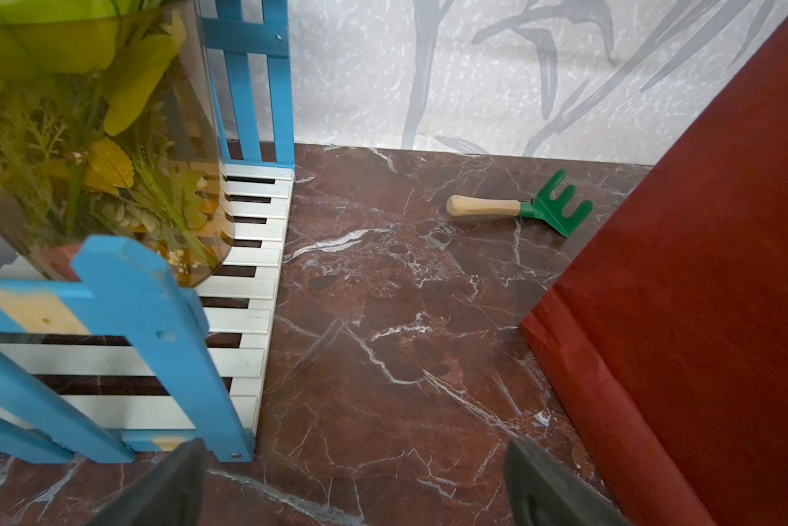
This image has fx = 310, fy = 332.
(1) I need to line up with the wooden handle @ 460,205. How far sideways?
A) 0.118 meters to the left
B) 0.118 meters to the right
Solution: B) 0.118 meters to the right
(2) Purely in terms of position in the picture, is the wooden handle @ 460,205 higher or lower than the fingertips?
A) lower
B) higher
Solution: B) higher
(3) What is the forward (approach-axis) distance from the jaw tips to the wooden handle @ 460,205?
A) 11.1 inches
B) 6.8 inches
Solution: A) 11.1 inches
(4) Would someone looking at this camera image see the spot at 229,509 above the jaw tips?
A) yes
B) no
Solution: B) no
